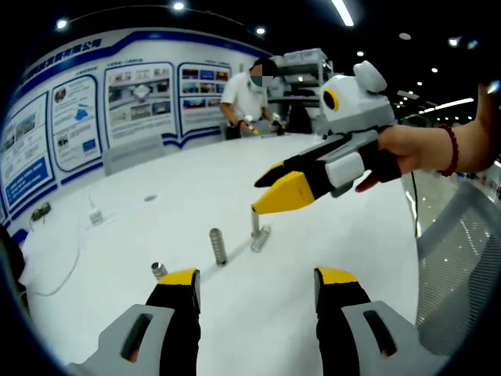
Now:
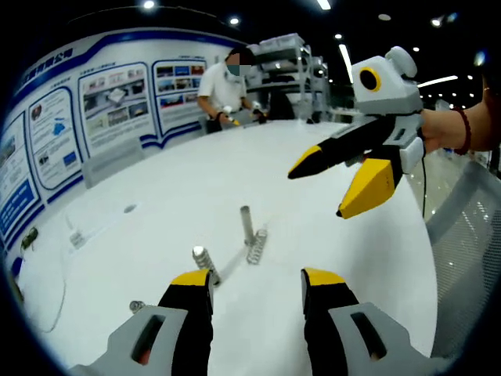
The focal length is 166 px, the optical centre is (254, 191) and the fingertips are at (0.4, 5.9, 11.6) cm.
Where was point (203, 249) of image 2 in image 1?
[218, 231]
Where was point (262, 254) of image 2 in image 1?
[264, 245]
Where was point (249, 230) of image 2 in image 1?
[255, 225]
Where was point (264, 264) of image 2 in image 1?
[265, 252]
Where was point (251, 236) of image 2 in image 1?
[257, 230]
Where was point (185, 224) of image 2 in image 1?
[201, 215]
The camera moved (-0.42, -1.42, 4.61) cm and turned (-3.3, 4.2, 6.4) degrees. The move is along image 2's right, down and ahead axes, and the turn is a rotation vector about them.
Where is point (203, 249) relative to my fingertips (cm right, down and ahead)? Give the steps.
Same point in image 1: (218, 231)
Lens distortion: too large to triangulate
Depth ≈ 14.7 cm
Right of the camera ≈ -4.8 cm
Down from the camera ≈ 5.5 cm
Offset = (right, down, depth) − fingertips = (-4.8, 5.5, 14.7) − (0.4, 5.9, 11.6) = (-5.2, -0.4, 3.1) cm
Between the fingers? no
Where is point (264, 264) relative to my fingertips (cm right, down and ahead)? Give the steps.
Same point in image 1: (265, 252)
Lens distortion: small
Without the rotation = (265, 252) rotated by (3.3, -4.2, -6.4) degrees = (259, 240)
Parallax in y = 240 − 264 = -24 px
Pixels from centre = 240 − 191 = 49 px
Depth = (focal length × move down − pixels from centre × move ahead) ÷ parallax = (166 × (-1.42) − 49 × 4.61) ÷ (-24) = (-235.72 − 225.89) ÷ (-24) = -461.61 ÷ (-24) = 19.2 cm
Right of the camera ≈ 1.3 cm
Down from the camera ≈ 9.0 cm
Offset = (right, down, depth) − fingertips = (1.3, 9.0, 19.2) − (0.4, 5.9, 11.6) = (0.9, 3.1, 7.6) cm
Between the fingers? no
